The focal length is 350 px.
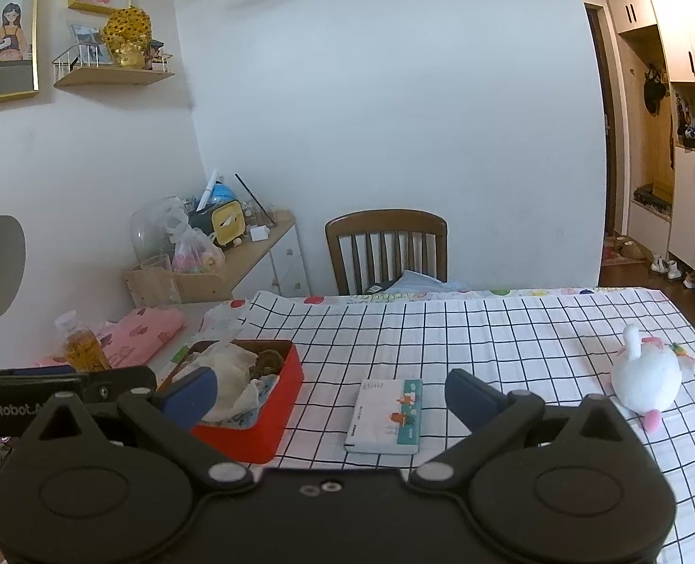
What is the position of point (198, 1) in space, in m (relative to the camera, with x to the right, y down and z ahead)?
(-0.602, -1.177, 1.015)

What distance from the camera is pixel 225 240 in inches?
43.70

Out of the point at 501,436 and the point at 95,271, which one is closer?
the point at 501,436

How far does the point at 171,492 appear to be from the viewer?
0.045 m

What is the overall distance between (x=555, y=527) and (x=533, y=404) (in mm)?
46

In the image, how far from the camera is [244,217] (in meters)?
1.271

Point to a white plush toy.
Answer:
(645,383)

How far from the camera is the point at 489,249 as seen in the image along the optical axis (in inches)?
51.65

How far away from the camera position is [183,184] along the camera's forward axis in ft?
3.902

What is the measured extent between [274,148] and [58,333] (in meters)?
1.056

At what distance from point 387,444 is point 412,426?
1.50 inches

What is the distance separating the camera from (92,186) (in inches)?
29.97

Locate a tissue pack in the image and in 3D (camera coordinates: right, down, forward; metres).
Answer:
(388, 416), at (0.050, 0.161, 0.400)

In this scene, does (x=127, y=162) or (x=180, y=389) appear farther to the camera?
(x=127, y=162)

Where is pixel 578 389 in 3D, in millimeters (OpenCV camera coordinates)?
(319, 145, 393)

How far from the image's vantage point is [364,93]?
44.76 inches

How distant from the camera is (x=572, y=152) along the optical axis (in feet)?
3.555

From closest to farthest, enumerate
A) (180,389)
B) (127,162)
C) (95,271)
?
(180,389) → (95,271) → (127,162)

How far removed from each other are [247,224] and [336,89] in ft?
1.979

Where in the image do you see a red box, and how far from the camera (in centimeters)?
(265,416), 38.4 centimeters
